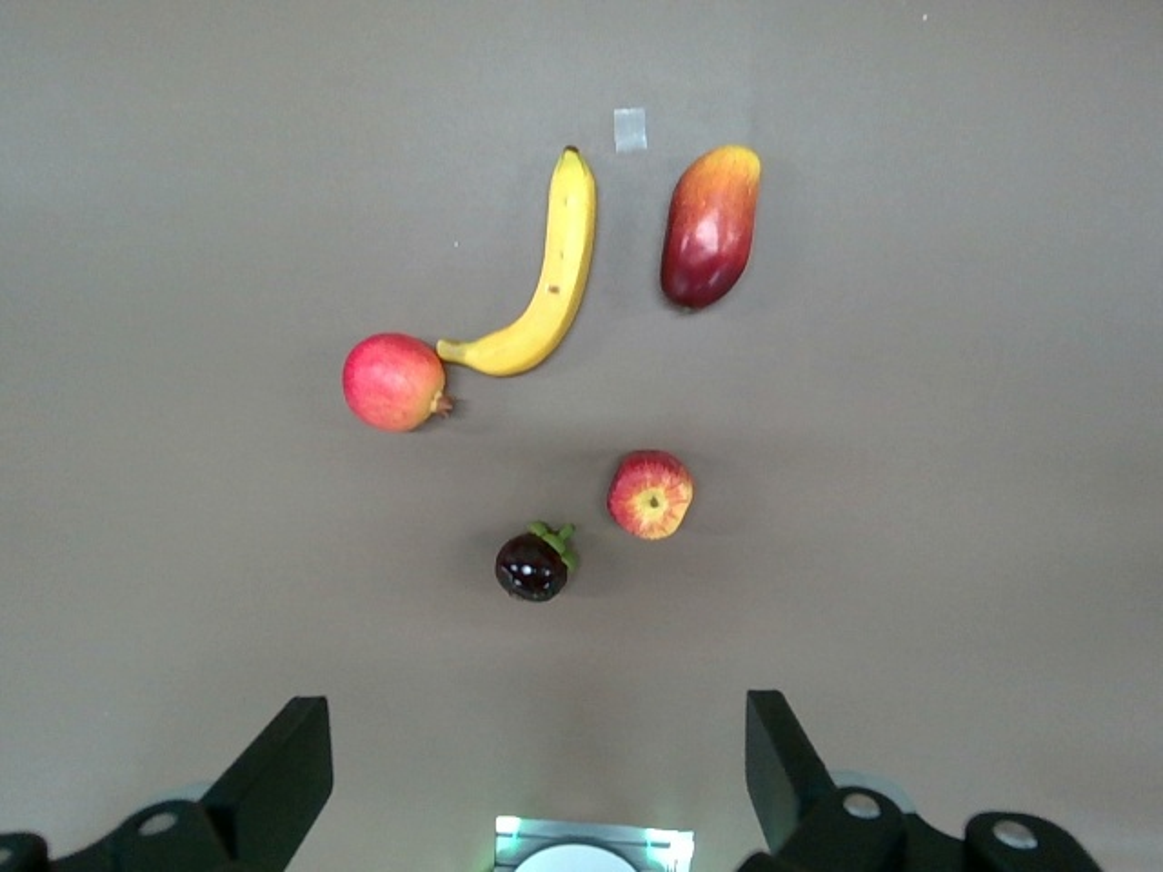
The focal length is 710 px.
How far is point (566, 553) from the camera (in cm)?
59.9
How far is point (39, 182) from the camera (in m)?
0.571
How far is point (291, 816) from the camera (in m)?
0.130
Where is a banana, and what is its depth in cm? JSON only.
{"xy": [518, 346], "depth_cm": 55.3}
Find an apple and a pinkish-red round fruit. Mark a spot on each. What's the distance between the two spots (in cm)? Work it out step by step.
Apple: pixel (651, 489), depth: about 54.4 cm
Pinkish-red round fruit: pixel (393, 373), depth: about 52.9 cm
Difference in the image plane: about 21.4 cm
Depth difference = 54.4 - 52.9 = 1.5 cm
Straight-line distance = sqrt(difference in the image plane^2 + depth difference^2) = sqrt(21.4^2 + 1.5^2) = 21.5 cm
